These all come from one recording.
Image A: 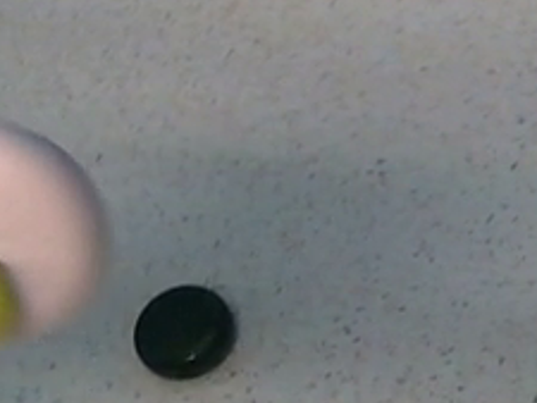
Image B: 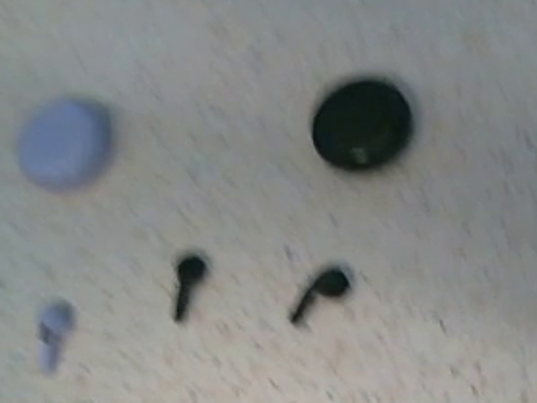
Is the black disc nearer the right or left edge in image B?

right

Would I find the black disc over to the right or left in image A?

left

